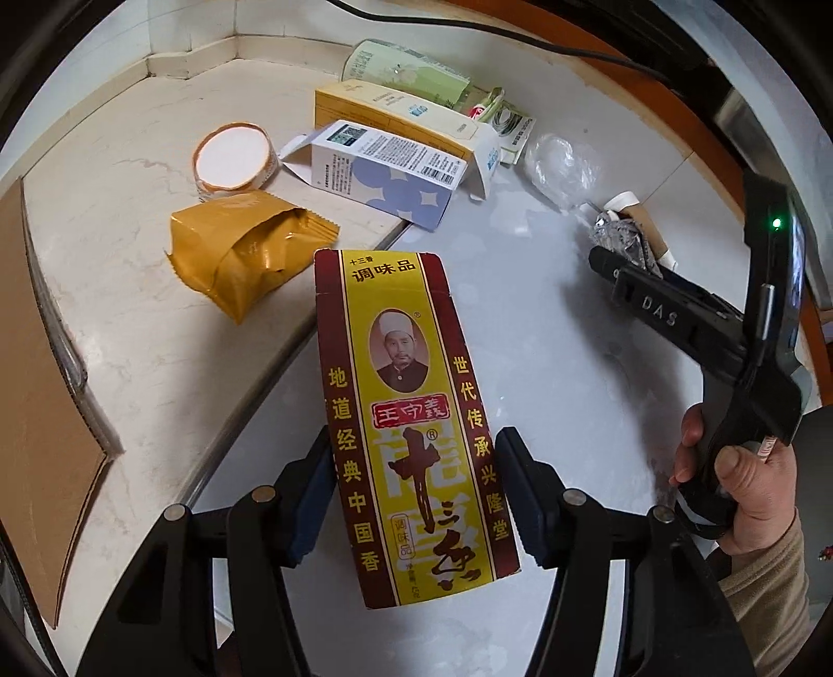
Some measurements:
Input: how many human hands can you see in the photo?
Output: there's one human hand in view.
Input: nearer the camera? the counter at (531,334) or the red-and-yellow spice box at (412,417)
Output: The red-and-yellow spice box.
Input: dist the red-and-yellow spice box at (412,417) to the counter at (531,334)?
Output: 98 mm.
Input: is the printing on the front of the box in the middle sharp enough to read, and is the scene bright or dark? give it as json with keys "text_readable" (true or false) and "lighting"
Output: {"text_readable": true, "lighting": "bright"}
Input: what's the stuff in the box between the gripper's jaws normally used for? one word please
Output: seasoning
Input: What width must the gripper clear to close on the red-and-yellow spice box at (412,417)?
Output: 56 mm.
